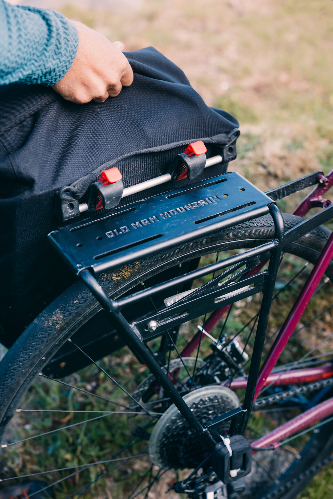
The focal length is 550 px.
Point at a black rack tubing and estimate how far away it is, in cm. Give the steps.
Location: (263, 316)
Endpoints: (241, 433), (277, 208)
Span in the image = √((277 − 241)² + (433 − 208)²) = 228 px
True span ≈ 32.3 cm
Distance = focal length × true span ÷ span in the image = 550 × 32.3 ÷ 228 = 77.9 cm
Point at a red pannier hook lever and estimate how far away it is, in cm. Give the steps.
Location: (107, 180)
Endpoints: (95, 209), (115, 166)
Span in the image = √((115 − 95)² + (209 − 166)²) = 47 px
True span ≈ 6.1 cm
Distance = focal length × true span ÷ span in the image = 550 × 6.1 ÷ 47 = 71.4 cm
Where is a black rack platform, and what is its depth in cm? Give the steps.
Location: (158, 222)
Endpoints: (58, 252), (264, 194)
Span in the image = √((264 − 58)² + (252 − 194)²) = 214 px
True span ≈ 28.1 cm
Distance = focal length × true span ÷ span in the image = 550 × 28.1 ÷ 214 = 72.2 cm
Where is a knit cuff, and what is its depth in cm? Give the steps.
Location: (54, 47)
Endpoints: (50, 84), (58, 12)
Span in the image = √((58 − 50)² + (84 − 12)²) = 72 px
True span ≈ 8.9 cm
Distance = focal length × true span ÷ span in the image = 550 × 8.9 ÷ 72 = 68.0 cm
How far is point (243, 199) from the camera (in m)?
0.759
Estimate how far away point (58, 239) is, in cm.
69.3
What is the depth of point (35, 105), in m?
0.707
